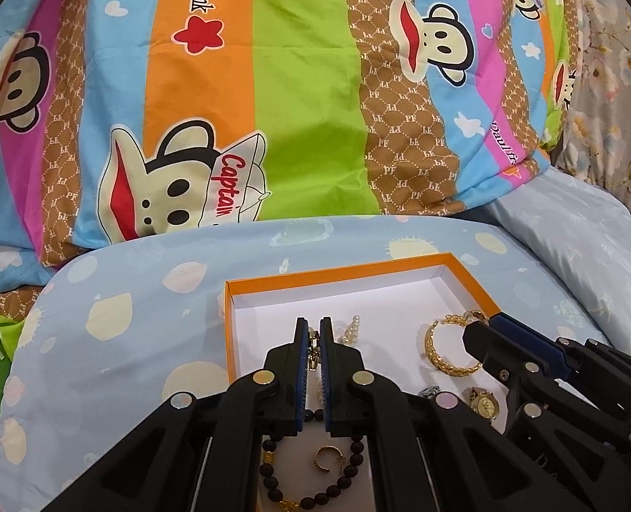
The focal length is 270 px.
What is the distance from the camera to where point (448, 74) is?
35.3 centimetres

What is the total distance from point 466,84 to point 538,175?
0.33m

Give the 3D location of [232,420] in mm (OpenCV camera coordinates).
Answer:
(-21, 43, 58)

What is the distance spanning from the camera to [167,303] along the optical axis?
19.8 centimetres

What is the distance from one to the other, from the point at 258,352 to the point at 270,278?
0.06 metres

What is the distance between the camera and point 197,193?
284 mm

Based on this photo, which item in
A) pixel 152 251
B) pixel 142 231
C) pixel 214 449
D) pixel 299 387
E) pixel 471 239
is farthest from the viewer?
pixel 471 239

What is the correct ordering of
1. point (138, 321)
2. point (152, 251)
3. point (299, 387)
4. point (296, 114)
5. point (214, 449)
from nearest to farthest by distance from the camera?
point (214, 449), point (299, 387), point (138, 321), point (152, 251), point (296, 114)

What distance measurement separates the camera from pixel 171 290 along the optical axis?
0.21 metres

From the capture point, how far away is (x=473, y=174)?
1.178 feet

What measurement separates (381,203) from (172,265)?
255 mm

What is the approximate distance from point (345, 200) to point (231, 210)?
13.6 cm

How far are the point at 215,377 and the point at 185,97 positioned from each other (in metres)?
0.29

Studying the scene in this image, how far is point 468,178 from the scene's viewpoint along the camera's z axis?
0.35 metres

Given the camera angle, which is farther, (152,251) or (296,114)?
(296,114)

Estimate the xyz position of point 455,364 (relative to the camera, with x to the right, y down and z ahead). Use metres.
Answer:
(0.107, 0.083, 0.173)

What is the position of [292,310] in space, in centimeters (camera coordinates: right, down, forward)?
(-1.8, 4.3, 20.9)

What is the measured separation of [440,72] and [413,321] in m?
0.42

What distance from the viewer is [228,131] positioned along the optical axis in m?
0.27

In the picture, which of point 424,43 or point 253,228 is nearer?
point 253,228

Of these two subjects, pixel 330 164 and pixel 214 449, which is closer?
pixel 214 449

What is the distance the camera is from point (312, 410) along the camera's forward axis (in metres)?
0.15

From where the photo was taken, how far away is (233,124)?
27.3cm
